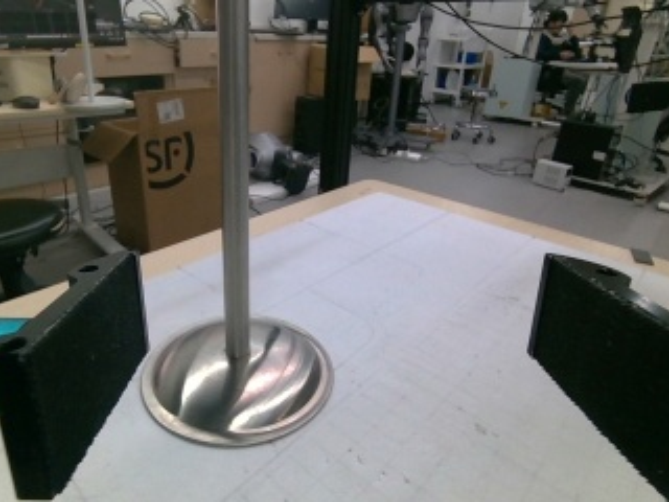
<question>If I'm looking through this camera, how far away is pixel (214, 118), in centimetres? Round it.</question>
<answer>180</answer>
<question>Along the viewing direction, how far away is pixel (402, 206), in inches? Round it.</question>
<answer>29</answer>
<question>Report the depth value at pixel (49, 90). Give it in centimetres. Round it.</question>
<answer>146</answer>
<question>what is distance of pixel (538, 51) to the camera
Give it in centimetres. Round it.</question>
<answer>455</answer>
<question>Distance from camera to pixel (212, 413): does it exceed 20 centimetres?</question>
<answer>Yes.</answer>
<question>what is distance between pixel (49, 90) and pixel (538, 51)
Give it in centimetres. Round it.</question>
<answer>448</answer>
